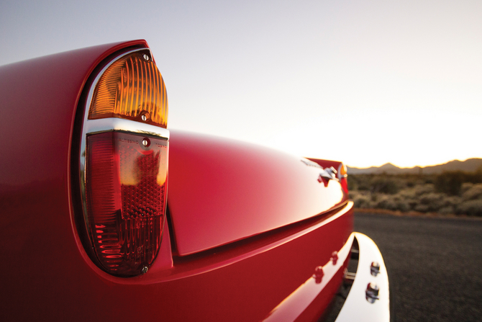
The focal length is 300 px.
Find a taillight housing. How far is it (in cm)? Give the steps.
Pixel: (124, 165)
Opposite edges: (120, 275), (129, 52)
Apparent size = sqrt((129 - 120)^2 + (275 - 52)^2) = 223 px
True size ≈ 19.9 cm
Distance = focal length * true size / apparent size = 300 * 19.9 / 223 = 26.8 cm
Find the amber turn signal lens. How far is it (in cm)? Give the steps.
Pixel: (131, 91)
Opposite edges: (93, 92), (165, 91)
Apparent size = sqrt((165 - 93)^2 + (92 - 91)^2) = 72 px
True size ≈ 6.6 cm
Distance = focal length * true size / apparent size = 300 * 6.6 / 72 = 27.5 cm
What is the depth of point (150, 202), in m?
0.279
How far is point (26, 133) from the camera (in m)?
0.277
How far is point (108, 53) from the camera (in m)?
0.286
